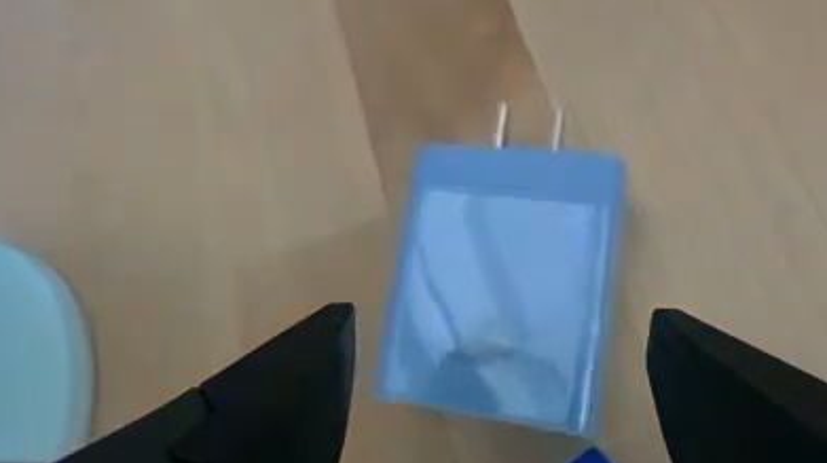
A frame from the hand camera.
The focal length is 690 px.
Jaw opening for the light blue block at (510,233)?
About 1.7 in across.

